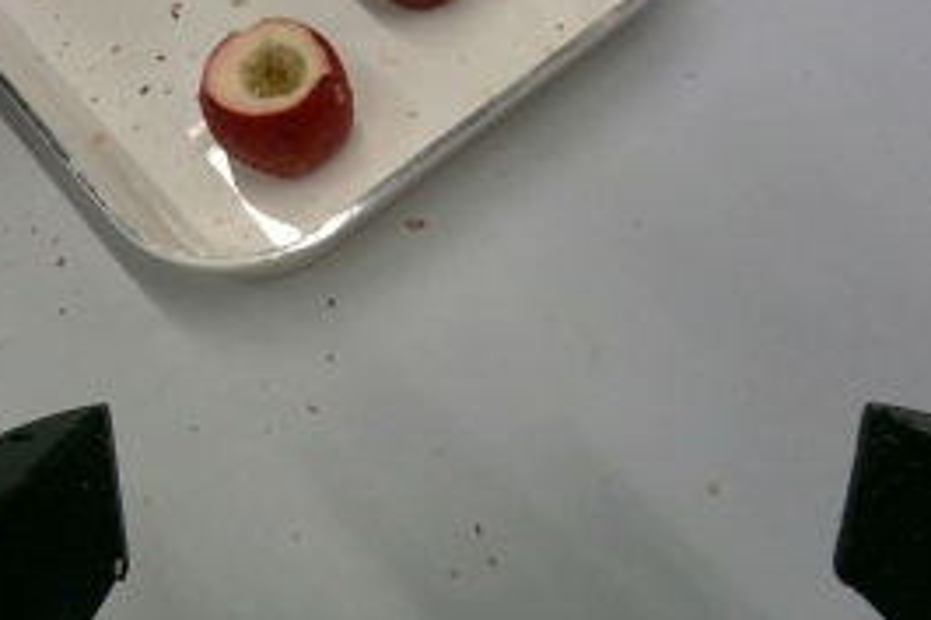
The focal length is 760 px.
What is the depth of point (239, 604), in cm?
13.8
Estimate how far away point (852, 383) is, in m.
0.15
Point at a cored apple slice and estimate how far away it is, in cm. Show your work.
Position in the image: (271, 89)
Opposite edges: (223, 42), (332, 151)
Apparent span = sqrt((332 - 223)^2 + (151 - 42)^2) = 154 px
Physical span: about 3.1 cm
Depth = focal length * physical span / apparent span = 760 * 3.1 / 154 = 15.3 cm
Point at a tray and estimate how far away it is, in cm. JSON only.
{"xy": [92, 33], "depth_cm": 18.3}
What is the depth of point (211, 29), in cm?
18.1
